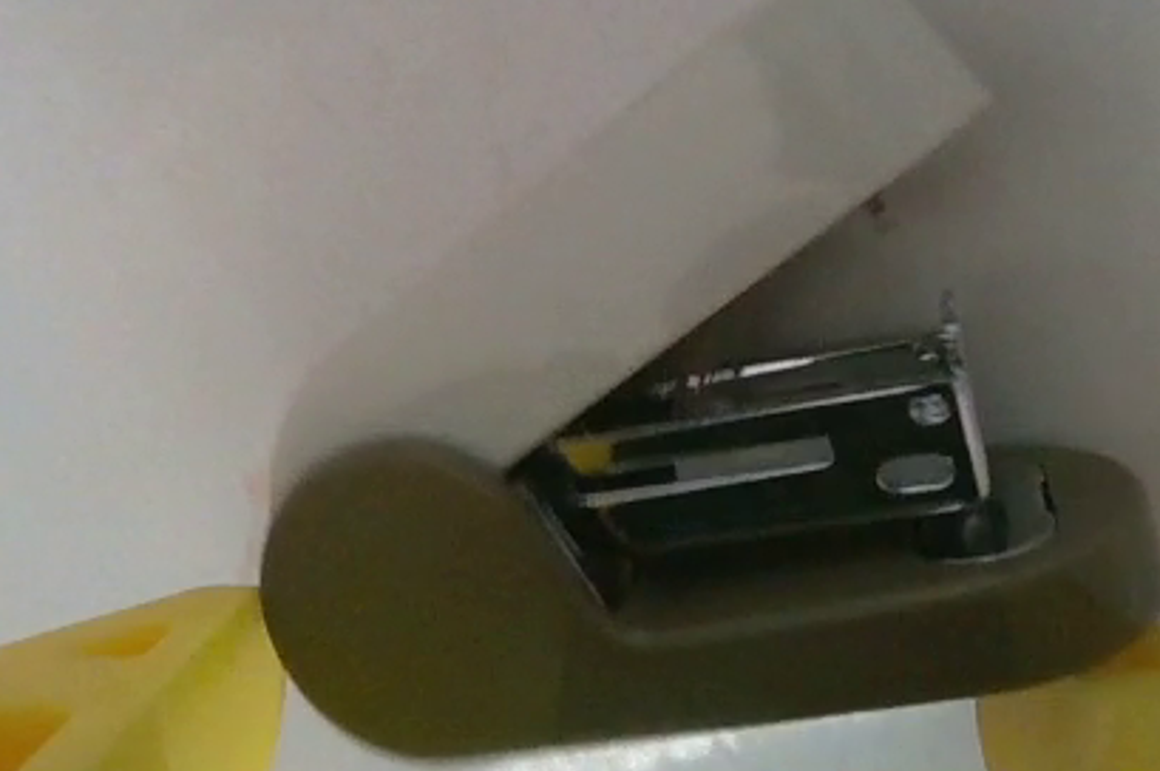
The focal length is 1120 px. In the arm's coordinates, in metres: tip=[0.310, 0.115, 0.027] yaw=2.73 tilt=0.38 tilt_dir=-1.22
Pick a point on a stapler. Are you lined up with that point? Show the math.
Stapler: at (707, 673)
Where the gripper would land: (631, 644)
Offset right in the picture: about 0.010 m
Offset up in the picture: about 0.007 m, after correcting for the viewing angle (in raw pixels, the point is below the landing spot)
Picture right, in the arm's axes = (cos(yaw), sin(yaw)) = (cos(2.73), sin(2.73)) = (-0.916, 0.400)
Picture up, in the arm's axes = (-sin(yaw), cos(yaw)) = (-0.400, -0.916)
Move = offset right * picture right + offset up * picture up = 0.010 * (-0.916, 0.400) + 0.007 * (-0.400, -0.916) = (-0.012, -0.002) m
Target = tip + move = (0.310, 0.115) + (-0.012, -0.002) = (0.298, 0.113) m
Length of the move = sqrt((-0.012)^2 + (-0.002)^2) = 0.012 m
Lined up (within 0.02 m)? 0.012 < 0.02, so yes
